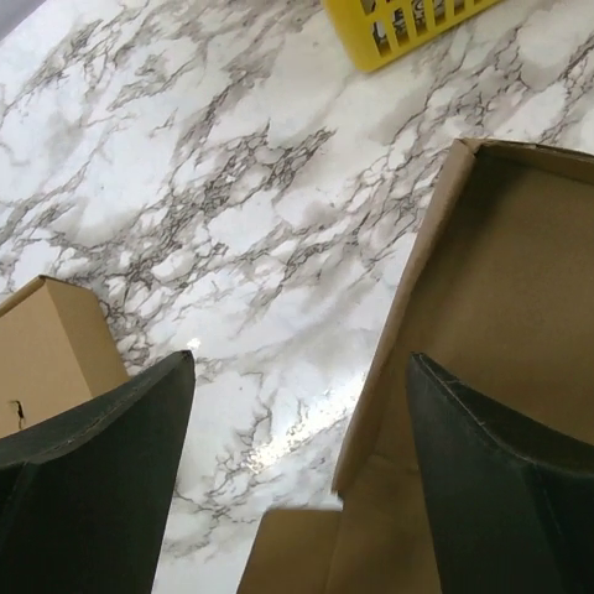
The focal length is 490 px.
1. With the camera held level facing north, which way from centre lies the box at (41,353), west or east?
west
2. Splitting the photo down the middle, which half would be safe to throw away if the box at (41,353) is needed, right or left?
right
